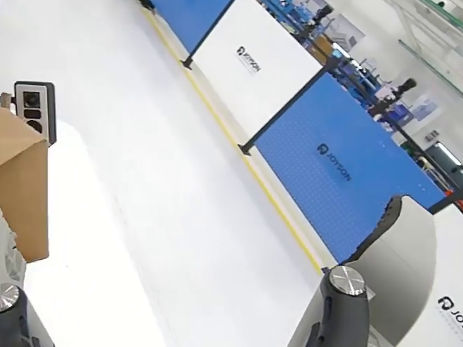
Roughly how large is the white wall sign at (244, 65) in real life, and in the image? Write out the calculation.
Actual size ≈ 82.6 cm
Endpoints: (217, 94), (283, 27)
Apparent size = sqrt((283 - 217)^2 + (94 - 27)^2) = 94 px
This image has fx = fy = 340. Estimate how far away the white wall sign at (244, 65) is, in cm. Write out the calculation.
Depth = focal length * actual size / apparent size = 340 * 82.6 / 94 = 298.8 cm
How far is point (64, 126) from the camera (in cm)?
81.8
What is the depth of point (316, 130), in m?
2.78
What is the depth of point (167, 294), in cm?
155.1
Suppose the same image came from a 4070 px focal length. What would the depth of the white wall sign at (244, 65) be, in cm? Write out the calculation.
Depth = focal length * actual size / apparent size = 4070 * 82.6 / 94 = 3576.4 cm
